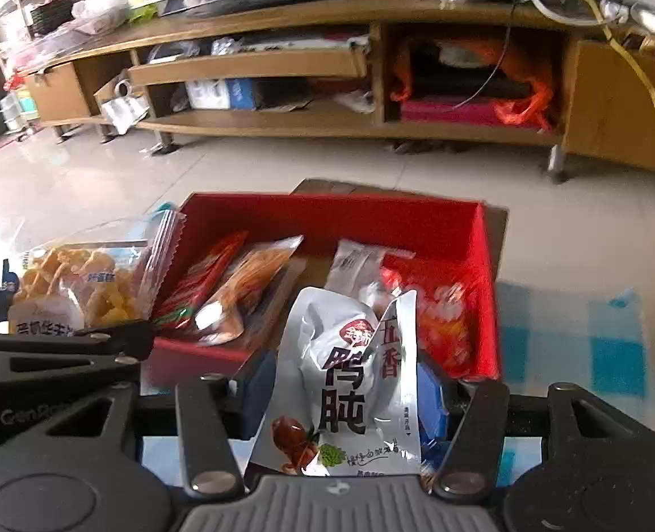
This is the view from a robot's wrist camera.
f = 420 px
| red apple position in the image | not in view |
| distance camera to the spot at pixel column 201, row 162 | 1.13 metres |
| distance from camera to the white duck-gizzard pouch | 0.13 metres |
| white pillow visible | false |
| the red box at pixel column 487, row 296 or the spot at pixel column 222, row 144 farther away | the spot at pixel column 222, row 144 |
